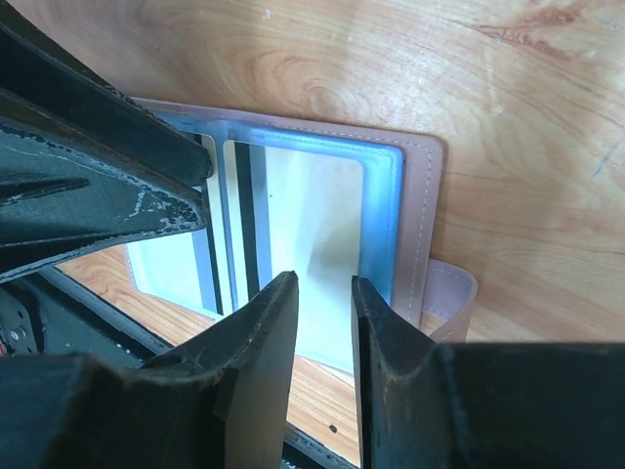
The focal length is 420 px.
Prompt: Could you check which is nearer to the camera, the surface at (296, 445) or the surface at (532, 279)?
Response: surface at (532, 279)

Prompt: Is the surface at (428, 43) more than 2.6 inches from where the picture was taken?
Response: yes

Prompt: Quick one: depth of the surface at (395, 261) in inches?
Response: 5.5

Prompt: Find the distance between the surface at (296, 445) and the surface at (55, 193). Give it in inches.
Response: 7.0

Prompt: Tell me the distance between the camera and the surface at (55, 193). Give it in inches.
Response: 4.9

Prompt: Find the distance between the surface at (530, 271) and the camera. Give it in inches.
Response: 4.9

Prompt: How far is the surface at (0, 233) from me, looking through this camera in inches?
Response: 5.1

